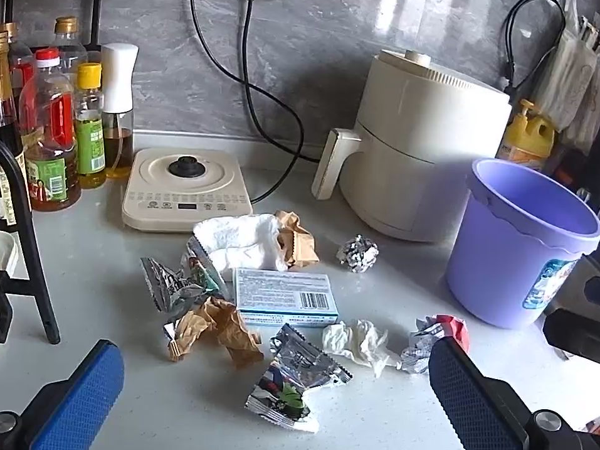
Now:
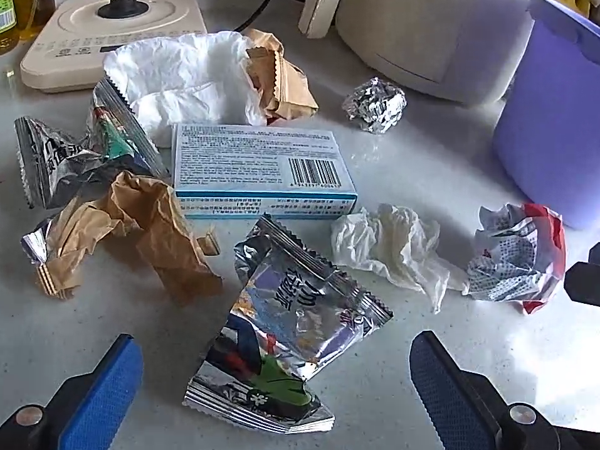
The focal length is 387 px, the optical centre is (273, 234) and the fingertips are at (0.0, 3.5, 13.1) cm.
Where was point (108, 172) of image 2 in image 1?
[204, 297]
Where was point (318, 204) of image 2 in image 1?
[315, 319]
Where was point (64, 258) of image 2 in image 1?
[184, 339]
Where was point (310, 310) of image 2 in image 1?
[307, 370]
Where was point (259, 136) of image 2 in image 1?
[283, 278]
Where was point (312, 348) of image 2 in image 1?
[306, 384]
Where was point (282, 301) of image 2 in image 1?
[293, 365]
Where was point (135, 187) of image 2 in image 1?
[216, 306]
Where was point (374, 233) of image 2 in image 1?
[347, 335]
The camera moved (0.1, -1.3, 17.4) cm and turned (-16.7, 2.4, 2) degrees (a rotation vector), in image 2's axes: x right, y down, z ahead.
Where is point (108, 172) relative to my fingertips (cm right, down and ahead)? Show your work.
Same point in image 1: (204, 297)
Lens distortion: too large to triangulate
Depth by eye ≈ 17.5 cm
Right of the camera ≈ -8.1 cm
Down from the camera ≈ -3.1 cm
Offset = (right, down, depth) − fingertips = (-8.1, -3.1, 17.5) − (0.0, 3.5, 13.1) = (-8.1, -6.6, 4.4) cm
Between the fingers? no
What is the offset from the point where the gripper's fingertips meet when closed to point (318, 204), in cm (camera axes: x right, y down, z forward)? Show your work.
Same point in image 1: (315, 319)
Lens distortion: small
With the camera's turn undone = (315, 319) rotated by (16.7, -2.4, -2) degrees = (299, 204)
Parallax in x = 299 − 318 = -19 px
Pixels from centre = 299 − 273 = 26 px
Depth = (focal length × move right − pixels from centre × move ahead) ÷ parallax = (387 × 0.1 − 26 × 17.4) ÷ (-19) = (38.7 − 452.4) ÷ (-19) = -413.7 ÷ (-19) = 21.8 cm
Right of the camera = (x − centre x) × depth ÷ focal length = (318 − 273) × 21.8 ÷ 387 = 2.5 cm
Down from the camera = (y − centre y) × depth ÷ focal length = (204 − 234) × 21.8 ÷ 387 = -1.7 cm
Offset = (right, down, depth) − fingertips = (2.5, -1.7, 21.8) − (0.0, 3.5, 13.1) = (2.5, -5.2, 8.7) cm
Between the fingers? no
